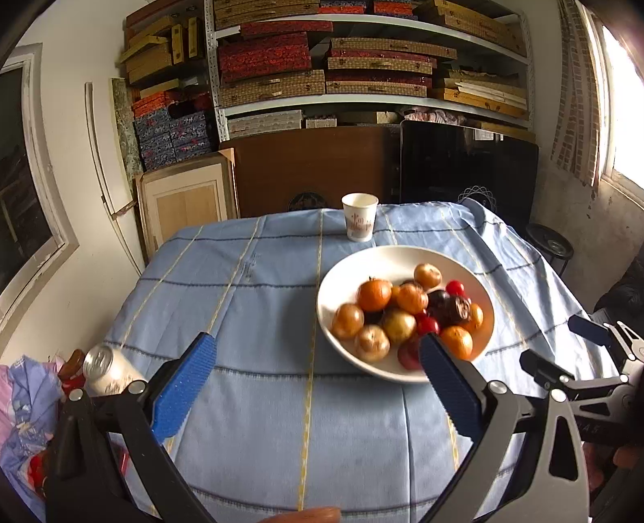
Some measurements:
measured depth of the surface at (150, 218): 122.3 centimeters
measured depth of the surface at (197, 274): 45.5 centimeters
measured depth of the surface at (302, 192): 130.5 centimeters
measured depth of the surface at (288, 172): 124.6 centimeters
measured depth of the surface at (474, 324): 27.5 centimeters
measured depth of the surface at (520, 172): 108.5 centimeters
